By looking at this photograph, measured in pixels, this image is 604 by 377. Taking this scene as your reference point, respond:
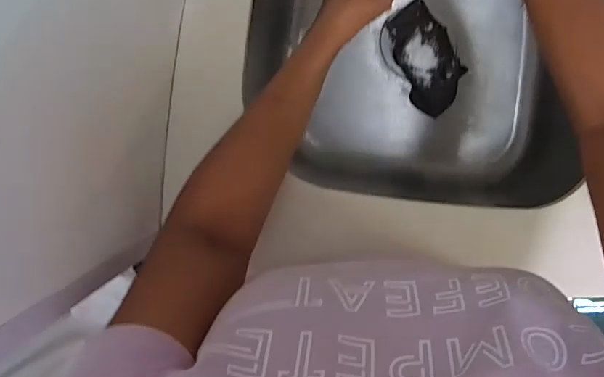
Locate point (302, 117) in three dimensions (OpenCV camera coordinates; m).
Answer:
(0.000, -0.059, 0.370)

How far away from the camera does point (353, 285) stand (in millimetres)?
246

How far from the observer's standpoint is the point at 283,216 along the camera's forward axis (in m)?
0.42

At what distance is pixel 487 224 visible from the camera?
403 millimetres

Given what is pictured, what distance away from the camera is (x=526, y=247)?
40.2 cm

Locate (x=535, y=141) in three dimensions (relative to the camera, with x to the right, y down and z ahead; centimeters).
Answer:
(31.6, -6.0, 54.3)

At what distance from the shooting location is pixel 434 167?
2.028ft

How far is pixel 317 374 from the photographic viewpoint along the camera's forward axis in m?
0.19

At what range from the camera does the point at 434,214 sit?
406mm

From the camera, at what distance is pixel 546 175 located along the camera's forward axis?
530 millimetres

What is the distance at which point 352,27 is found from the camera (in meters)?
0.36

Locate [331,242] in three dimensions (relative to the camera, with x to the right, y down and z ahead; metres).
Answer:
(0.027, 0.050, 0.414)
